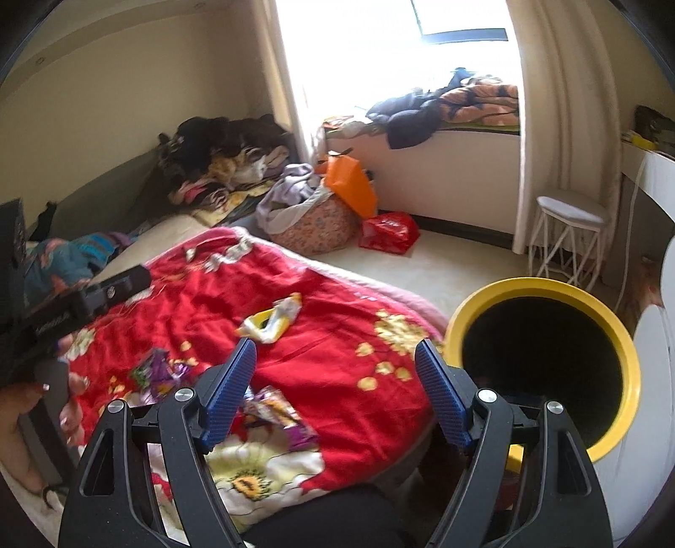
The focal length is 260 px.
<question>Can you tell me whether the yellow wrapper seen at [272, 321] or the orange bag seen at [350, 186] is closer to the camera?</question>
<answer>the yellow wrapper</answer>
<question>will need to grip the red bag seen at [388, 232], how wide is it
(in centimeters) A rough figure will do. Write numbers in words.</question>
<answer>thirty-six centimetres</answer>
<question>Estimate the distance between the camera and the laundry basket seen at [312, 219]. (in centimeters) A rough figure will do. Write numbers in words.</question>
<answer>one hundred forty-seven centimetres</answer>
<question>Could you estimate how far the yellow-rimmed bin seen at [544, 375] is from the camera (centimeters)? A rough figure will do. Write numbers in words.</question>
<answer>thirty centimetres</answer>
